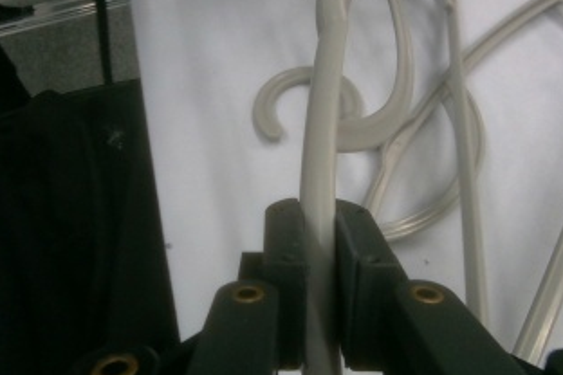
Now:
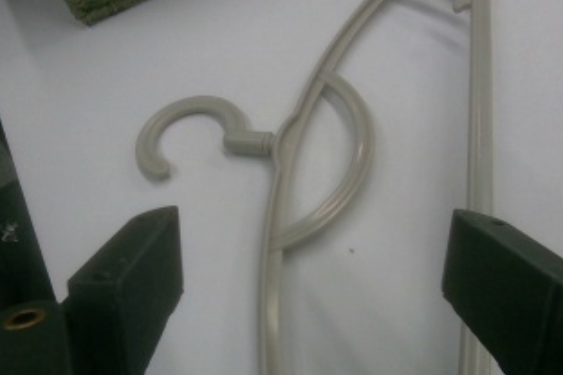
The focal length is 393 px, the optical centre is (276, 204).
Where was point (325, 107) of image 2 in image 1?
[442, 114]
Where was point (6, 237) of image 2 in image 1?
[111, 141]
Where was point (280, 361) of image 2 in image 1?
hidden
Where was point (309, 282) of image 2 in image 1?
hidden
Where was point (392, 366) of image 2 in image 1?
hidden
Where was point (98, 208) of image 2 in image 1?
[210, 151]
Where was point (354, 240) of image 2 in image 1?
[432, 254]
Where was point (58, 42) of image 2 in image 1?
out of view
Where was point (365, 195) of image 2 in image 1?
[454, 215]
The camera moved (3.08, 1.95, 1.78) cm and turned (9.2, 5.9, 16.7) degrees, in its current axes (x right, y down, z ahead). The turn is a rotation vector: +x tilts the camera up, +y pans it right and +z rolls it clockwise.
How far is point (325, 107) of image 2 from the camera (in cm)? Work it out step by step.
In image 1: (442, 114)
Lens distortion: small
Without the rotation = (442, 114) rotated by (-9.2, -5.9, -16.7) degrees = (371, 145)
Shift in x = 371 − 325 = 46 px
Pixels from centre = 371 − 276 = 95 px
Depth = (focal length × move right − pixels from centre × move ahead) ÷ shift = (393 × 3.08 − 95 × 1.78) ÷ 46 = (1210.44 − 169.1) ÷ 46 = 1041.34 ÷ 46 = 22.6 cm
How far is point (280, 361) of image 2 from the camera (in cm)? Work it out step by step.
In image 1: hidden, so can't triangulate
Depth ≈ 16.0 cm
